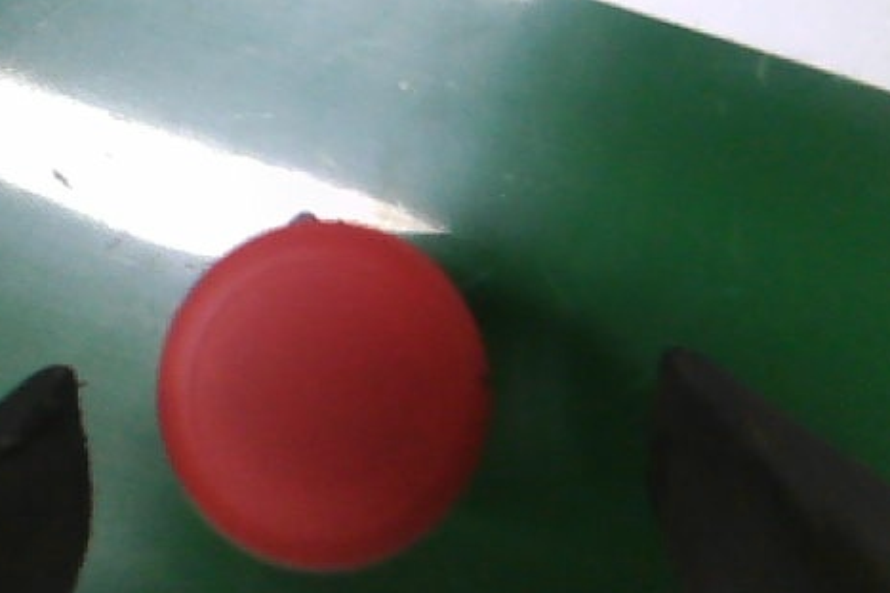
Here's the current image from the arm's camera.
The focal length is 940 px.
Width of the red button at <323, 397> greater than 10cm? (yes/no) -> No.
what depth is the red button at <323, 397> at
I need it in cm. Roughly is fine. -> 12cm.
